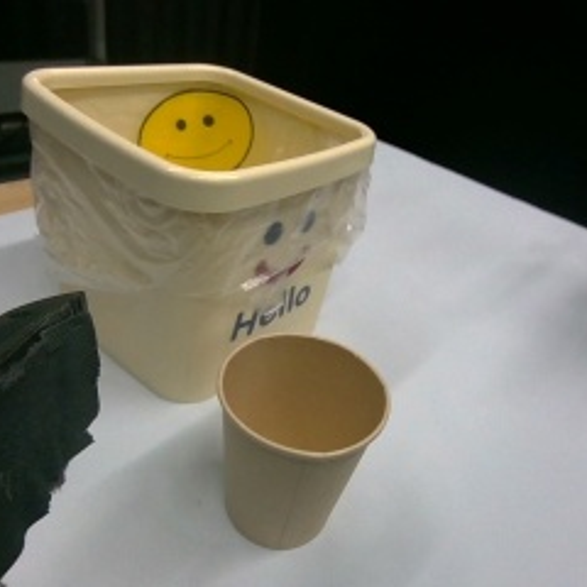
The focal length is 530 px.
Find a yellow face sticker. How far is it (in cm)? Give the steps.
Location: (196, 128)
Opposite edges: (147, 115), (251, 141)
Apparent size = sqrt((251 - 147)**2 + (141 - 115)**2) = 107 px
Real size ~ 7.4 cm
Depth = focal length * real size / apparent size = 530 * 7.4 / 107 = 36.7 cm
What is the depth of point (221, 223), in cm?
24.5
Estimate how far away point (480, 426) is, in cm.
34.2
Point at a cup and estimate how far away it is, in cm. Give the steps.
Location: (304, 395)
Opposite edges: (299, 335), (312, 540)
Apparent size = sqrt((312 - 299)**2 + (540 - 335)**2) = 205 px
Real size ~ 9.8 cm
Depth = focal length * real size / apparent size = 530 * 9.8 / 205 = 25.3 cm
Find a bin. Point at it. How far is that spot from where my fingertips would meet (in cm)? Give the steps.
Where the fingertips would meet: pixel (351, 329), depth ~ 11.4 cm
Bin: pixel (145, 130), depth ~ 36.4 cm
Ahead = object depth - fingertip depth = 36.4 - 11.4 = 25.0 cm
Right of the fingertips ~ -12.0 cm
Down from the fingertips ~ -12.0 cm
Straight-line distance = sqrt(ahead**2 + right**2 + down**2) = sqrt(25.0**2 + (-12.0)**2 + (-12.0)**2) = 30.2 cm
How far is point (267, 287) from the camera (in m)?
0.302
